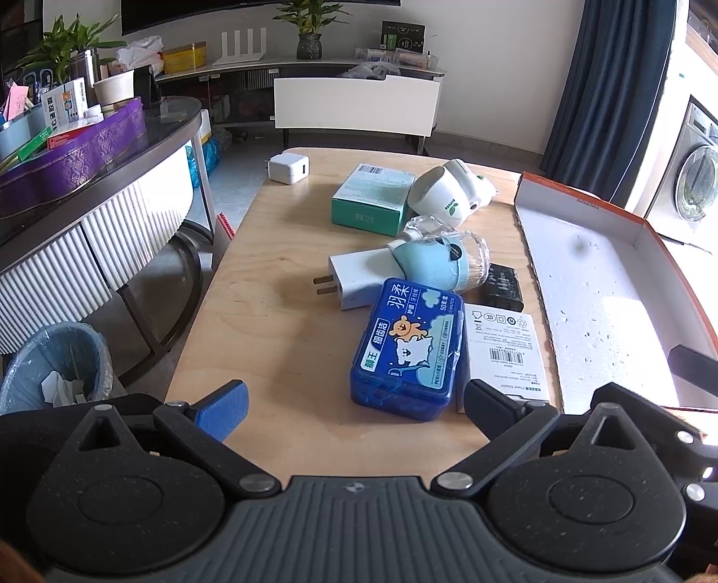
**the surface at 481,323 or the surface at 286,99 nearer to camera**
The surface at 481,323.

**the surface at 274,51 or the surface at 527,280 nearer to camera**
The surface at 527,280.

**the surface at 515,141 or the surface at 187,298 nearer to camera**
The surface at 187,298.

